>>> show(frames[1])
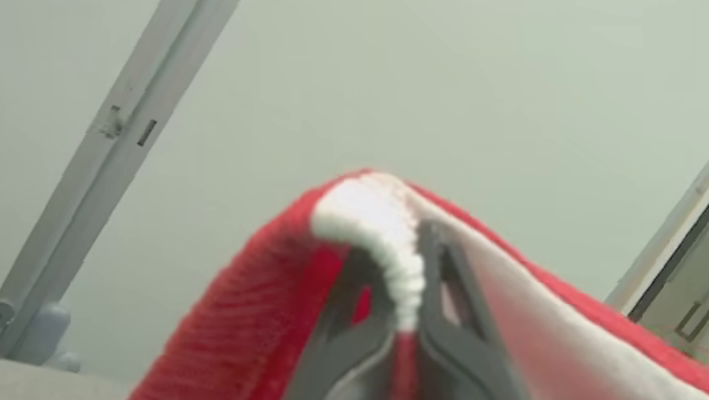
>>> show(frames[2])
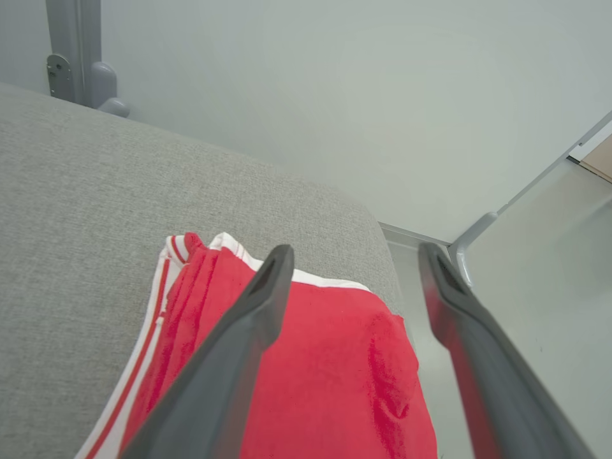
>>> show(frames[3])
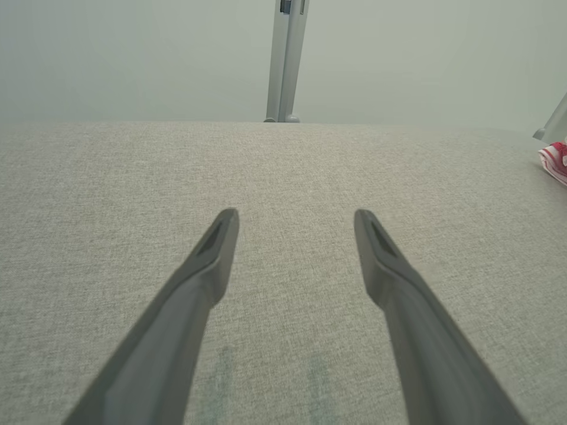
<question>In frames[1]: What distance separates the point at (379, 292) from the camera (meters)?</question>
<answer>Approximately 0.090m.</answer>
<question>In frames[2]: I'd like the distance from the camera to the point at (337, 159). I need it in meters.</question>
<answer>Approximately 0.729m.</answer>
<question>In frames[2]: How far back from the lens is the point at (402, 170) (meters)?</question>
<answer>Approximately 0.751m.</answer>
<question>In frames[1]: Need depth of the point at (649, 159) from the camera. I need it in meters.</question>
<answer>Approximately 1.195m.</answer>
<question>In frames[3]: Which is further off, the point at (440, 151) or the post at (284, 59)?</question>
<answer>The post at (284, 59).</answer>
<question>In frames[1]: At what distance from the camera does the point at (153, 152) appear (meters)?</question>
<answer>Approximately 0.778m.</answer>
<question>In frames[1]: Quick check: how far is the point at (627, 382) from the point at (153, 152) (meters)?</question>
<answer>Approximately 0.714m.</answer>
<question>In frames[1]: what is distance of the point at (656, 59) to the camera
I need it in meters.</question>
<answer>Approximately 1.080m.</answer>
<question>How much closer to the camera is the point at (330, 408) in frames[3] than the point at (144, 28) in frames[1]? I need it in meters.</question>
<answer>0.567m.</answer>
